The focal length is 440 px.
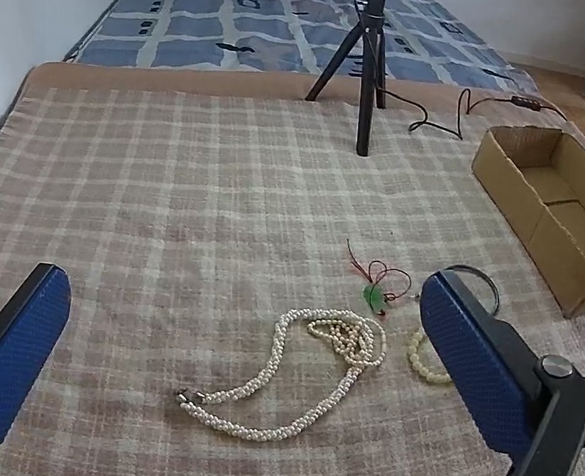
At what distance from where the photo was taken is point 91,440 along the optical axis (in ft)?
0.85

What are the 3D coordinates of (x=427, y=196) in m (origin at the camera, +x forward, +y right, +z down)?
(0.501, 0.160, -0.044)

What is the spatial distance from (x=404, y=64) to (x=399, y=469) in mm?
760

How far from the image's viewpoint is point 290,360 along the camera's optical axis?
13.22 inches

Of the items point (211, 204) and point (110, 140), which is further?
point (110, 140)

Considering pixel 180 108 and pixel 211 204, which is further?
pixel 180 108

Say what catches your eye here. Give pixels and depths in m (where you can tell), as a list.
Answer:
- white pearl necklace (296, 375)
- plaid blanket (168, 212): 0.424 m
- black tripod (370, 69): 0.519 m
- black ring bangle (483, 277)
- empty cardboard box (566, 212): 0.507 m
- cream bead bracelet (424, 357)

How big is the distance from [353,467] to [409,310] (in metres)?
0.15

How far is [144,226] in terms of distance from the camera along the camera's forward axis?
1.323 feet

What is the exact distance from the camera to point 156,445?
0.888ft

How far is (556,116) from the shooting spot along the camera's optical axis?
73.1 cm

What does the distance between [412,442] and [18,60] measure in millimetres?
665

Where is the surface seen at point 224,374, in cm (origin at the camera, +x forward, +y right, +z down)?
(31.9, -4.8, 10.5)

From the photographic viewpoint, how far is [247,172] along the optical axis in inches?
19.08

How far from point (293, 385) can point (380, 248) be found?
0.17 metres

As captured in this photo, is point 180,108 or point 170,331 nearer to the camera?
point 170,331

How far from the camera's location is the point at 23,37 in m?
0.50

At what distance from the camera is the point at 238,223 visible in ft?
1.41
